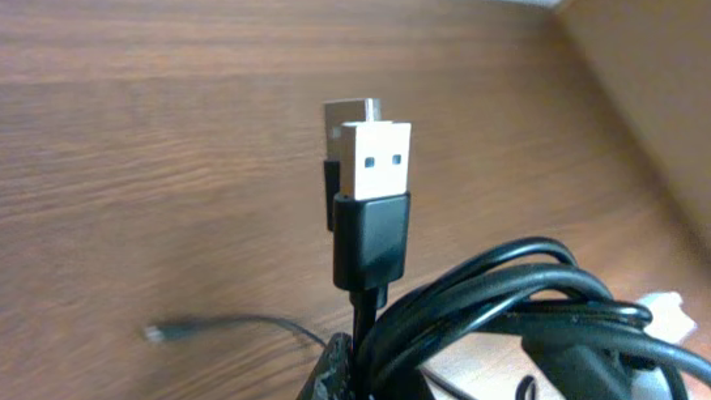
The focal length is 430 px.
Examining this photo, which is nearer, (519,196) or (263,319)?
(263,319)

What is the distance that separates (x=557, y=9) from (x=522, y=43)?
23.5 centimetres

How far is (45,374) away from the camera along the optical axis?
9.68 inches

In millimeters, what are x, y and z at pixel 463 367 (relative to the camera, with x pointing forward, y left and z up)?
(373, -97, -151)

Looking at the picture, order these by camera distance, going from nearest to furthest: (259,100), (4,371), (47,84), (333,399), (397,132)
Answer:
(333,399) → (397,132) → (4,371) → (47,84) → (259,100)

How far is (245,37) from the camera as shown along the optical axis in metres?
0.427

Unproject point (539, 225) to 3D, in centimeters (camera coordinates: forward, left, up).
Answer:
(51.4, -22.8, -3.2)

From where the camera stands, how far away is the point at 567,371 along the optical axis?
0.098m

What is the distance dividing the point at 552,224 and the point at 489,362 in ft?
0.731

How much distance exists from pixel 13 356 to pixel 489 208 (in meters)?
0.429

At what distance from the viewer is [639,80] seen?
2.506 ft

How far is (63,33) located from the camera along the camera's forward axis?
1.124 feet

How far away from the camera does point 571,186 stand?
589 millimetres

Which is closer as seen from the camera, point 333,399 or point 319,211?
point 333,399

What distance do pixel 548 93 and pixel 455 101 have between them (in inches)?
9.20

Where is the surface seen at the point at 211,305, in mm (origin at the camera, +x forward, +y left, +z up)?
(302, 101, -74)

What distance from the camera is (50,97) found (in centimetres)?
31.6

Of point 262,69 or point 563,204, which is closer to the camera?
point 262,69

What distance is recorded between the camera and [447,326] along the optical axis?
0.084m

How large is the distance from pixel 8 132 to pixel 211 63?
16.3 centimetres

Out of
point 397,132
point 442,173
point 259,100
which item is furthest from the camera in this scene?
point 442,173

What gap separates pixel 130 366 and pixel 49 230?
0.101 metres

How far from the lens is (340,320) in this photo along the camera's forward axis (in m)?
0.341
